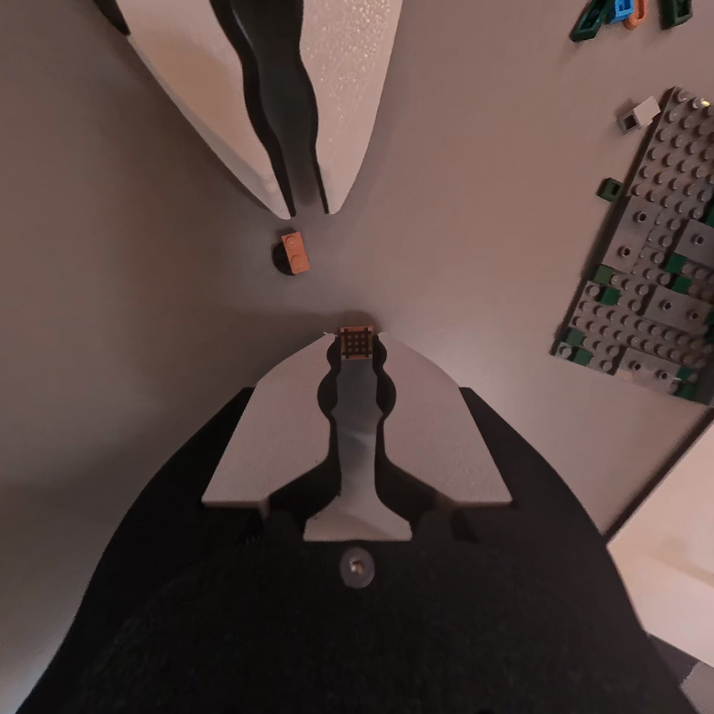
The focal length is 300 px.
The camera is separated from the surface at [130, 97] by 4.9 inches.
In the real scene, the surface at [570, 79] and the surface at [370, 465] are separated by 8.1 inches, point to point.
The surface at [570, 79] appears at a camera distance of 5.2 inches.
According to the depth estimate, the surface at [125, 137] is 5.0 inches from the camera.
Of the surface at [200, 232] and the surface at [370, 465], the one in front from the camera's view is the surface at [200, 232].
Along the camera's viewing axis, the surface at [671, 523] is 7.0 inches out.
